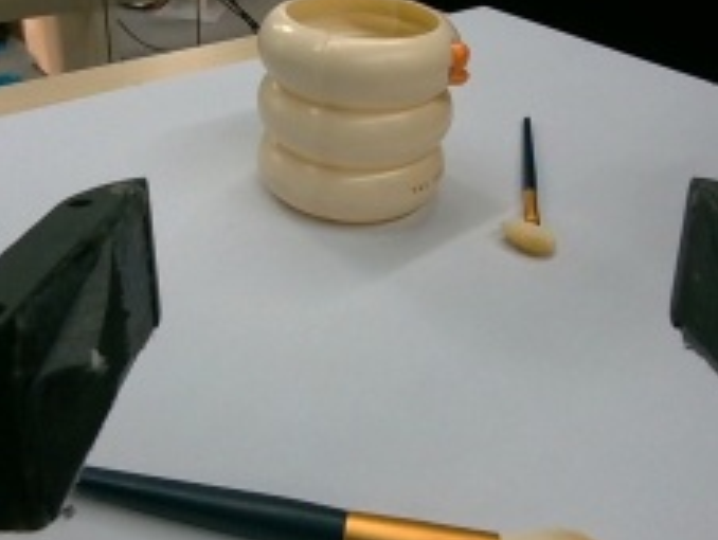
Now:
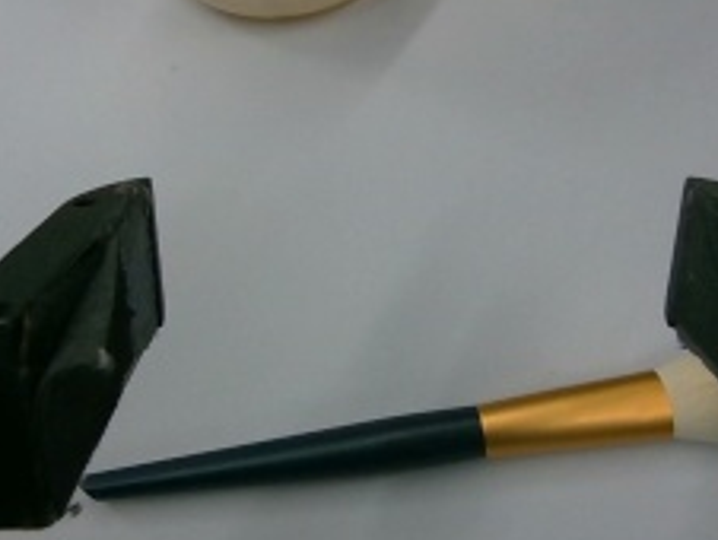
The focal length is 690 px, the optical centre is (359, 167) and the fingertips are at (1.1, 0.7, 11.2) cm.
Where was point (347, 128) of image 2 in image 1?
[339, 305]
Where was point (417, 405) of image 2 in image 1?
[316, 493]
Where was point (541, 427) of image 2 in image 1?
out of view
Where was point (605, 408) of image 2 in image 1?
out of view
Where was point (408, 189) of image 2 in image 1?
[367, 357]
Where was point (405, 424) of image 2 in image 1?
[297, 505]
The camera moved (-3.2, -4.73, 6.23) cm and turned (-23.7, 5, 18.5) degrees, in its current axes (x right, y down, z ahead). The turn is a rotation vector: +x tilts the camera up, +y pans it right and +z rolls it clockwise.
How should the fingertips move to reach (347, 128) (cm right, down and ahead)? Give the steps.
Same point in image 1: (339, 305)
Lens distortion: small
With the camera's turn undone = (339, 305) rotated by (23.7, -5, -18.5) degrees = (277, 29)
Shift in y = 29 - 128 = -99 px
Pixels from centre = 29 - 167 = -138 px
Depth = (focal length × move down - pixels from centre × move ahead) / shift = (690 × (-4.73) - (-138) × 6.23) / (-99) = (-3263.7 - (-859.74)) / (-99) = -2403.96 / (-99) = 24.3 cm
Right of the camera = (x - centre x) × depth / focal length = (347 - 359) × 24.3 / 690 = -0.4 cm
Down from the camera = (y - centre y) × depth / focal length = (128 - 167) × 24.3 / 690 = -1.4 cm
Offset = (right, down, depth) - fingertips = (-0.4, -1.4, 24.3) - (1.1, 0.7, 11.2) = (-1.5, -2.1, 13.1) cm
Between the fingers? no
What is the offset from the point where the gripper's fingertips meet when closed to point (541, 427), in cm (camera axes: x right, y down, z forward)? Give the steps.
Same point in image 1: out of view, so can't triangulate
Estimated depth ≈ 16.8 cm
Right of the camera = (x - centre x) × depth / focal length = (541 - 359) × 16.8 / 690 = 4.4 cm
Down from the camera = (y - centre y) × depth / focal length = (427 - 167) × 16.8 / 690 = 6.3 cm
Offset = (right, down, depth) - fingertips = (4.4, 6.3, 16.8) - (1.1, 0.7, 11.2) = (3.3, 5.6, 5.6) cm
Between the fingers? no
